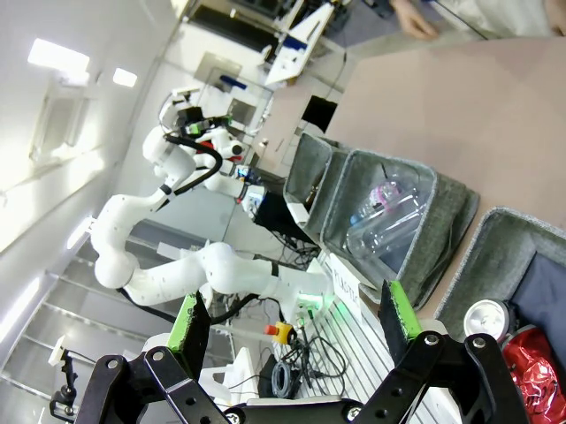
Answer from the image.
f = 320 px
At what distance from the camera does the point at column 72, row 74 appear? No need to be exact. 2.6 m
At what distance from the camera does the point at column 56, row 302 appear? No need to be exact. 3.3 m
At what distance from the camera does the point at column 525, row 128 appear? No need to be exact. 0.4 m
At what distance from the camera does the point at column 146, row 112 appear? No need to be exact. 4.8 m
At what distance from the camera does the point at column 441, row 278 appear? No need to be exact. 0.5 m
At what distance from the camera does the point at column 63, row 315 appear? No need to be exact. 3.2 m
